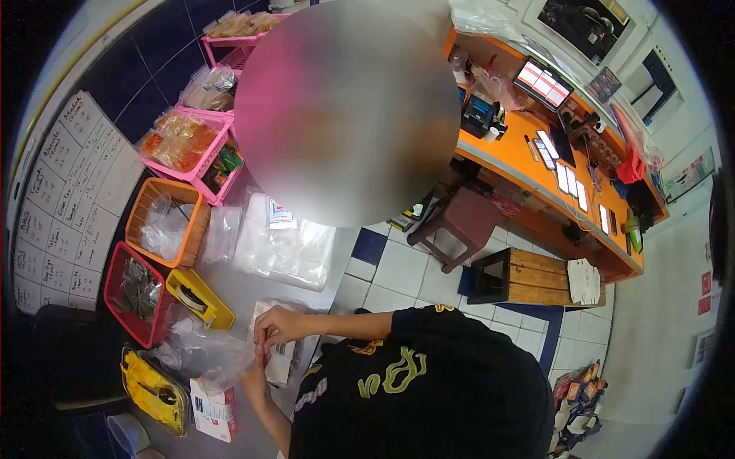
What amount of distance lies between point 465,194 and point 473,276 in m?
0.630

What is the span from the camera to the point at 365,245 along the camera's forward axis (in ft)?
5.012

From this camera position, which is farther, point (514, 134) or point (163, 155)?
point (514, 134)

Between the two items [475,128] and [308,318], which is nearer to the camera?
[308,318]

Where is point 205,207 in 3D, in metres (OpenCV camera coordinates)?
(-0.444, -0.055, 0.529)

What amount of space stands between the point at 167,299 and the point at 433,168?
4.212 ft

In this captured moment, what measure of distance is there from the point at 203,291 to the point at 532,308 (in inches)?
79.12

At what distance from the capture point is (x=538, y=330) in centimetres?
137.3

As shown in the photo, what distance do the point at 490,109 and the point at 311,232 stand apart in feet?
2.678

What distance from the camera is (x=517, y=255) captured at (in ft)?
3.562

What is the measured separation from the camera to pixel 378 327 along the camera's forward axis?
0.391 m

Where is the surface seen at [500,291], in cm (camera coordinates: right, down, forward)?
(70.9, 34.0, 109.5)

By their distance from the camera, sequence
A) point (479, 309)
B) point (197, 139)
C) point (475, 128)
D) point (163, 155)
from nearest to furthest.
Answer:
point (163, 155) < point (197, 139) < point (475, 128) < point (479, 309)

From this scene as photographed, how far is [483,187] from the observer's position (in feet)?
3.914

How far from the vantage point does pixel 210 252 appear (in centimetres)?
53.8

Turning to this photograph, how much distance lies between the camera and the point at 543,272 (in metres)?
1.048

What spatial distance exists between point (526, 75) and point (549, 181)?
45.4cm

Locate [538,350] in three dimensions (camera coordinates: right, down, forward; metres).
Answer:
(1.349, 0.972, 1.328)

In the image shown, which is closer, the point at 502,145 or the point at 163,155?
the point at 163,155

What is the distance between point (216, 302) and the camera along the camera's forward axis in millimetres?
476

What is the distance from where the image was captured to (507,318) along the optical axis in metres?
1.405

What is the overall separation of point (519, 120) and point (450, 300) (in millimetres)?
1125

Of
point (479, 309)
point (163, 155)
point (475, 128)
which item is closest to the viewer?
point (163, 155)
